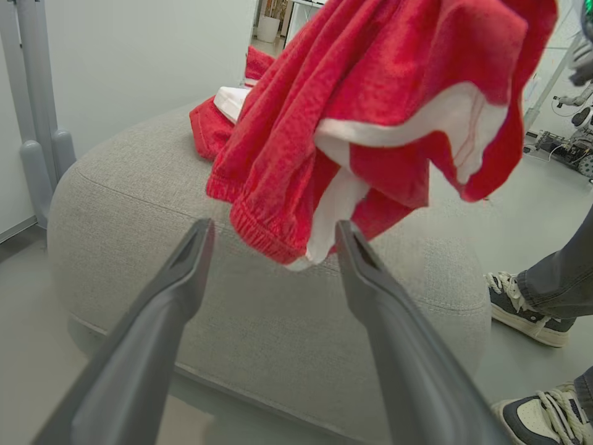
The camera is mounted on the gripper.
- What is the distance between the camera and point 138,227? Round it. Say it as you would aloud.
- thirty centimetres
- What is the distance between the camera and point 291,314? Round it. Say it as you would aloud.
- thirty-one centimetres
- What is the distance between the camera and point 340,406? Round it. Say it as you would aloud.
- thirty-five centimetres
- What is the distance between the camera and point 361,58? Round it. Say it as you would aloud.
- fifteen centimetres
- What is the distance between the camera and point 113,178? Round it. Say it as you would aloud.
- thirty-two centimetres
